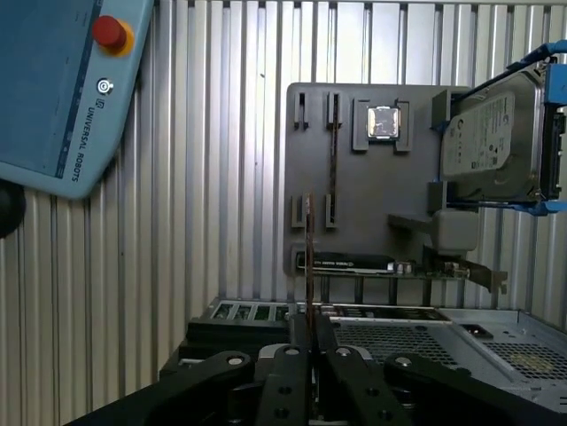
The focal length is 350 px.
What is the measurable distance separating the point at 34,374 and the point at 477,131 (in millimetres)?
554

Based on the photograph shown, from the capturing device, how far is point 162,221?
0.401 metres

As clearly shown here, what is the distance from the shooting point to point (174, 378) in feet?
0.303

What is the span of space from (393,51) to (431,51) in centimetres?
4.3

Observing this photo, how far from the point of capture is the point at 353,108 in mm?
377

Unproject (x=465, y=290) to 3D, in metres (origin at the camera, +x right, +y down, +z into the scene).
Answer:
(0.211, 0.086, 0.403)

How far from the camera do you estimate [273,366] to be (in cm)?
10.0

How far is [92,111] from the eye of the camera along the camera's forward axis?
1.177ft

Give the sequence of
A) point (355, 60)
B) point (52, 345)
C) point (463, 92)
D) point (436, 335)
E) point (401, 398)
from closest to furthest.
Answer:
point (401, 398) < point (436, 335) < point (463, 92) < point (355, 60) < point (52, 345)

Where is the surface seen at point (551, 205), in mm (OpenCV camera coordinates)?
(180, -8, 233)

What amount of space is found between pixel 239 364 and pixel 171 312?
33.5cm

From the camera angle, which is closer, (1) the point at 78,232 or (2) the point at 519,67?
(2) the point at 519,67

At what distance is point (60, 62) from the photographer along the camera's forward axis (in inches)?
14.21

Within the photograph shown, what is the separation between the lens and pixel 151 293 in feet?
1.334

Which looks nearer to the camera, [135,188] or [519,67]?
[519,67]

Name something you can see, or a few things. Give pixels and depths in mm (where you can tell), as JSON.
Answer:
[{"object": "hard drive", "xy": [486, 133], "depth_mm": 299}, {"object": "ram", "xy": [309, 257]}]

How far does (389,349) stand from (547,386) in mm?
106

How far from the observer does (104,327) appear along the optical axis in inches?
16.23
